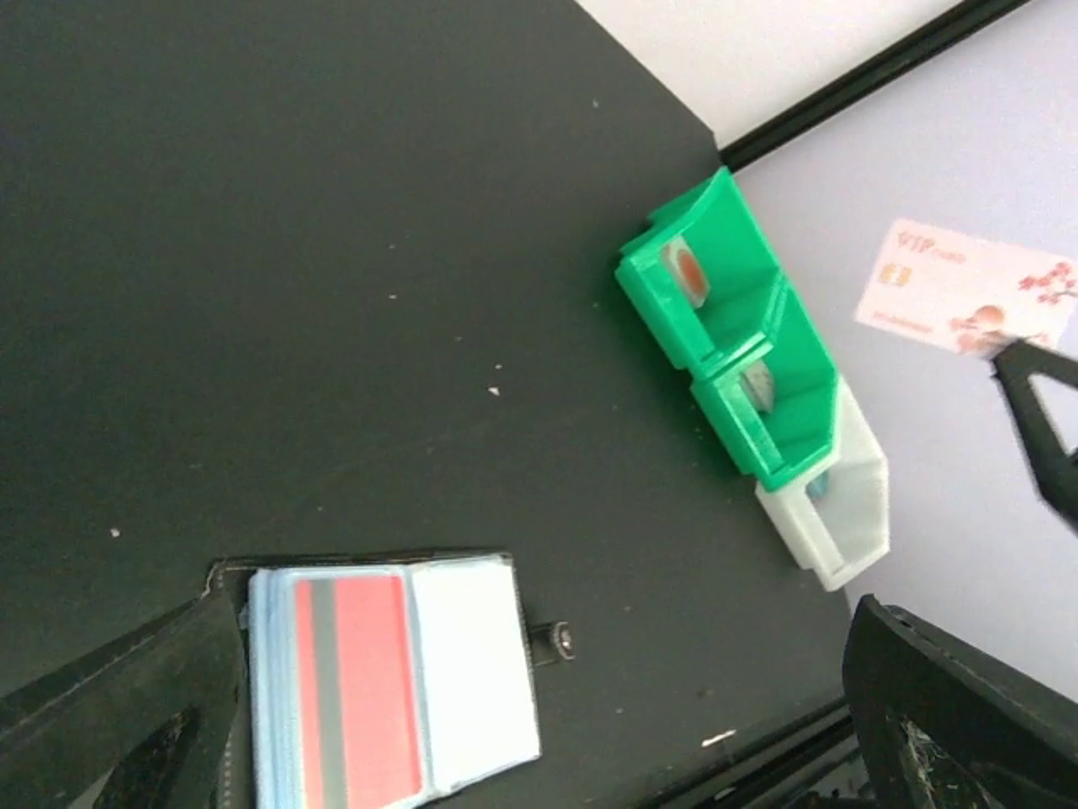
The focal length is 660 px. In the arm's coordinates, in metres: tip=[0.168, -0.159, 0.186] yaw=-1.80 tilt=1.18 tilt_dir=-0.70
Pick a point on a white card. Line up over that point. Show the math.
White card: pixel (952, 290)
Going straight down, the gripper lands at: (112, 708)
Gap right in the image ≈ 0.238 m
Gap up in the image ≈ 0.188 m
Image right, in the arm's axes = (cos(yaw), sin(yaw)) = (cos(-1.80), sin(-1.80)) = (-0.227, -0.974)
Image up, in the arm's axes = (-sin(yaw), cos(yaw)) = (0.974, -0.227)
Move = gap right × image right + gap up × image up = 0.238 × (-0.227, -0.974) + 0.188 × (0.974, -0.227) = (0.129, -0.274) m
New position = tip + move = (0.168, -0.159) + (0.129, -0.274) = (0.297, -0.433) m
Distance to move = √(0.129² + (-0.274)²) = 0.303 m
Lined up before moving (within 0.02 m)? 0.303 ≥ 0.02, so no
